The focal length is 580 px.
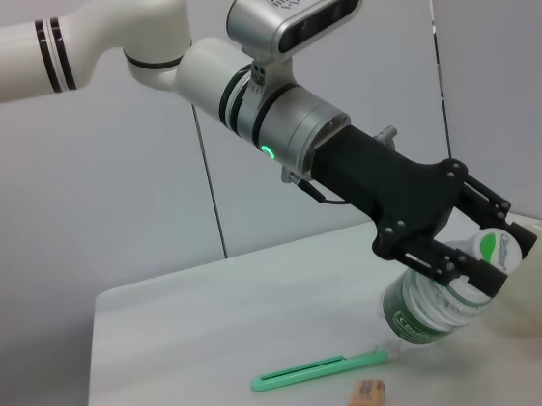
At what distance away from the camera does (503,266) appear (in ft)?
1.280

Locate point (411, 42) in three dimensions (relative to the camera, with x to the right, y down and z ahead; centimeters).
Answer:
(22.1, -25.3, 92.1)

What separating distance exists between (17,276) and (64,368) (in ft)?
0.501

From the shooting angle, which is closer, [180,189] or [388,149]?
[388,149]

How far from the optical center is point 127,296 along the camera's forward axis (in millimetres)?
795

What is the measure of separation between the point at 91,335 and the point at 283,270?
30.3cm

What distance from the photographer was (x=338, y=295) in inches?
26.05

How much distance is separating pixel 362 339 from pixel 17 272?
1.708ft

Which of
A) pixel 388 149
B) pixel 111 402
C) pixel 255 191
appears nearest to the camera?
pixel 388 149

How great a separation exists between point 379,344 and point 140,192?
0.458m

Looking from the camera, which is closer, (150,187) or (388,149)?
(388,149)

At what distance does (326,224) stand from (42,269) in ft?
1.400

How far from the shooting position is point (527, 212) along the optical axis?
825 millimetres

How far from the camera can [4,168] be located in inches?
31.49

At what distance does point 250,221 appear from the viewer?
90.6 centimetres

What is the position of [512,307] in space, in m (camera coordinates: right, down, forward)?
(0.211, 0.091, 0.511)

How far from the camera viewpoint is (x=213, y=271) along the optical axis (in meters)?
0.841

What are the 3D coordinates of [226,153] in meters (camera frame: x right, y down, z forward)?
(-0.067, -0.074, 0.877)

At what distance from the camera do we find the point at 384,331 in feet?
1.807

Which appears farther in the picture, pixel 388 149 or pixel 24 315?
pixel 24 315

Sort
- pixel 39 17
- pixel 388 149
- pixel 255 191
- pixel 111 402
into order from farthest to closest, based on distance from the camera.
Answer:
pixel 255 191 > pixel 39 17 > pixel 111 402 > pixel 388 149

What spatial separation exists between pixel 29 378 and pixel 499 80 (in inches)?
31.00

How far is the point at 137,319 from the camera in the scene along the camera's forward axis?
70.3 centimetres
